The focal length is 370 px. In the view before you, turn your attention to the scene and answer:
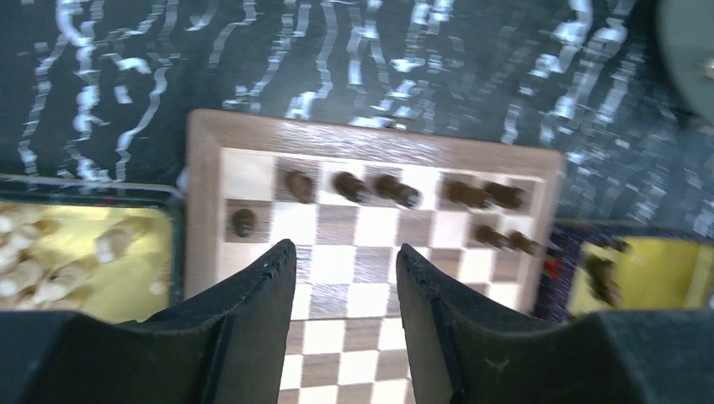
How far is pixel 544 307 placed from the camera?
1.044ft

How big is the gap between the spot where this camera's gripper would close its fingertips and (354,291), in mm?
135

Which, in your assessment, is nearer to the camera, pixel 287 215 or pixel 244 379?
pixel 244 379

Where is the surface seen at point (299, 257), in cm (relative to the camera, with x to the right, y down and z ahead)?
(-3.6, 3.7, 25.9)

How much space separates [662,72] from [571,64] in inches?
4.22

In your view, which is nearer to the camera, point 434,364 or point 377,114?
point 434,364

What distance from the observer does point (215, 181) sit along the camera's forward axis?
0.233 metres

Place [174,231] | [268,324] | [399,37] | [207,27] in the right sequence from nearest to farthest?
1. [268,324]
2. [174,231]
3. [207,27]
4. [399,37]

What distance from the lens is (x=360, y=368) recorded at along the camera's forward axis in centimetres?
29.3

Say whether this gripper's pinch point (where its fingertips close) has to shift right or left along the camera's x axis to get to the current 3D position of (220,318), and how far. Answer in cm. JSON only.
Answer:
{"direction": "left", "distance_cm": 2.3}

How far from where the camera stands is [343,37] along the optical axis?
0.259 meters

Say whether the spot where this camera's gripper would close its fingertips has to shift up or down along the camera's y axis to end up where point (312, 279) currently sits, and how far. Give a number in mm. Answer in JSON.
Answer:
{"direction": "down", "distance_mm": 36}

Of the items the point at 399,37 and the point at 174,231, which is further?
the point at 399,37

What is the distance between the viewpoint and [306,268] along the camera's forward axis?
10.32 inches

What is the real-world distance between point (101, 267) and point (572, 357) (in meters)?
0.287

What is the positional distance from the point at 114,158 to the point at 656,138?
1.555 ft

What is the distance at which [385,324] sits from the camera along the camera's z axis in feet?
0.949

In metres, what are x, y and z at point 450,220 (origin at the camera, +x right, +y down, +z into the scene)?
(0.078, 0.011, 0.285)

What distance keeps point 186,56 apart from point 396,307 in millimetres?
235

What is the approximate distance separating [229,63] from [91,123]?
0.095m

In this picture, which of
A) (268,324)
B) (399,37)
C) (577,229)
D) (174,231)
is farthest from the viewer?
(577,229)

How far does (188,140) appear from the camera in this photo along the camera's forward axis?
0.809 feet

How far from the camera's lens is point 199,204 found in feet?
0.766

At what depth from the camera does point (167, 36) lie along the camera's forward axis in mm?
230

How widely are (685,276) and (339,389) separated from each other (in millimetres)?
360

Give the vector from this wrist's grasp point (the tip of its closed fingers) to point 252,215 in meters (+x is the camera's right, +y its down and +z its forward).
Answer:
(-0.062, -0.011, 0.089)

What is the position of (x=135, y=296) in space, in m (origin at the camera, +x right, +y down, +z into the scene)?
(-0.153, 0.065, 0.257)
